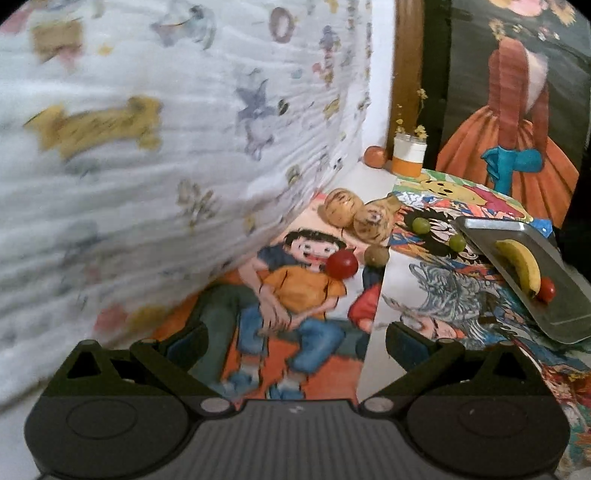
nearer item, point 467,115 vs point 174,367	point 174,367
point 103,280 ↔ point 467,115 distance (cm)	102
distance from camera to point 197,103 (cm)	14
estimated 3D distance, point 143,420 to point 197,103 (cm)	16
depth difference (point 323,380 farther than point 103,280) (cm)	5
point 143,420 depth (cm)	5
point 87,260 observed depth (cm)	11
true distance point 174,367 to point 323,380 (cm)	13
